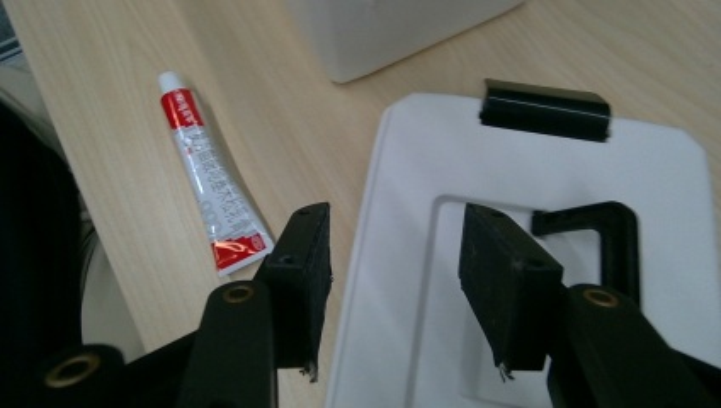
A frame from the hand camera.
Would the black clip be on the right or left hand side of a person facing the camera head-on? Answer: Left.
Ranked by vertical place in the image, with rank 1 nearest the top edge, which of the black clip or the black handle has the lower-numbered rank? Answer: The black clip.
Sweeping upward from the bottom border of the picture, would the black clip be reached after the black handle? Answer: Yes.
